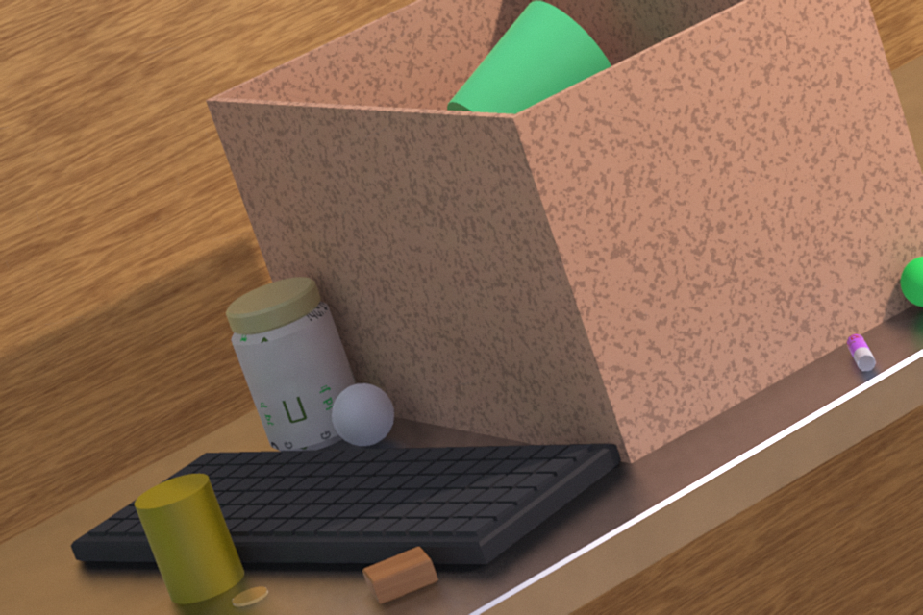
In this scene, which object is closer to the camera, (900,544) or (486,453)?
(486,453)

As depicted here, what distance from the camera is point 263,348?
235.2cm

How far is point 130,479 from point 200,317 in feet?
0.989

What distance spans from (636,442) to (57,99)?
67.8 centimetres

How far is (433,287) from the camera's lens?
7.433ft

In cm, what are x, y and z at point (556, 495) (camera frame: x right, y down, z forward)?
(5.5, 10.8, 211.7)

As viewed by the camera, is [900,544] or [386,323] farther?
[900,544]

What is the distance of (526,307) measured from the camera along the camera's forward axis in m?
2.178

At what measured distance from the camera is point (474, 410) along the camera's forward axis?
2.291 meters

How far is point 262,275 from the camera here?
2758 millimetres

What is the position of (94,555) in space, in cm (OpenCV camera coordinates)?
(-23.0, 15.6, 230.7)

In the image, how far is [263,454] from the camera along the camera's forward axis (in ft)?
7.702

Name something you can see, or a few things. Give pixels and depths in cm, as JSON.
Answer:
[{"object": "block", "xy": [400, 575], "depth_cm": 206.9}, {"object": "cylinder", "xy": [189, 538], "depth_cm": 216.6}]

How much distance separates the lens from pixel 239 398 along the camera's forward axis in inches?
108.43

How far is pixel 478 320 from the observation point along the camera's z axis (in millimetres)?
2235

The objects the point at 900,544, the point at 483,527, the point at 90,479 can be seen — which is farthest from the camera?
the point at 900,544

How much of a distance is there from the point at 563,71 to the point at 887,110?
0.747 feet

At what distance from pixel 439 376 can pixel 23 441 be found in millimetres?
466
